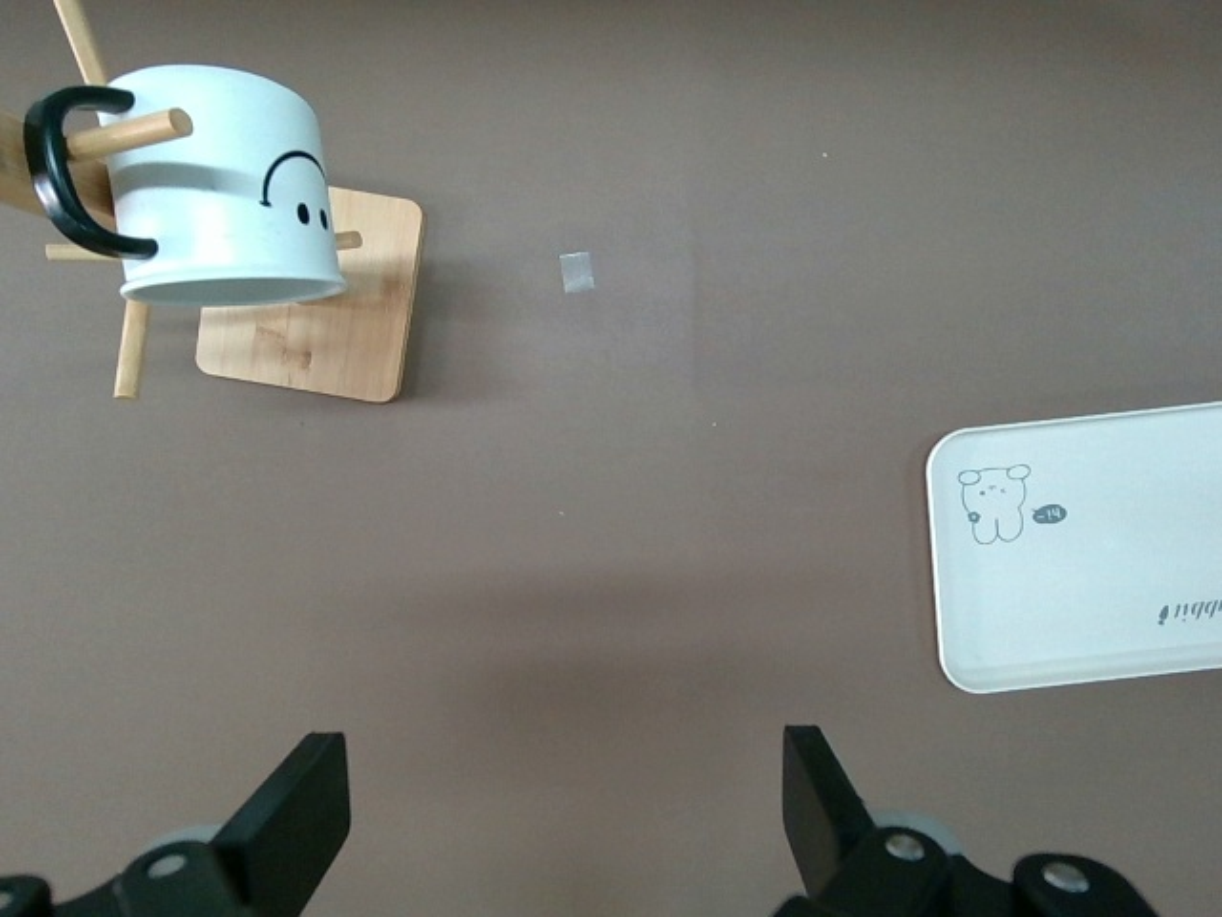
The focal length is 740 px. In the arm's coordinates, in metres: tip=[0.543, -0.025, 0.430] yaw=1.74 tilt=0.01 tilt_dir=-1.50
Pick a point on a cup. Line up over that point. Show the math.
Cup: pixel (222, 209)
Where the gripper would land: (607, 496)
Error right in the picture ≈ -0.147 m
Error up in the picture ≈ 0.157 m
Picture right, in the arm's axes = (cos(yaw), sin(yaw)) = (cos(1.74), sin(1.74)) = (-0.168, 0.986)
Picture up, in the arm's axes = (-sin(yaw), cos(yaw)) = (-0.986, -0.168)
Move = error right · picture right + error up · picture up = -0.147 · (-0.168, 0.986) + 0.157 · (-0.986, -0.168) = (-0.130, -0.171) m
Goal = tip + move = (0.543, -0.025) + (-0.130, -0.171) = (0.413, -0.196) m
Distance to move = √((-0.130)² + (-0.171)²) = 0.215 m
Lined up already (within 0.02 m)? 0.215 ≥ 0.02, so no
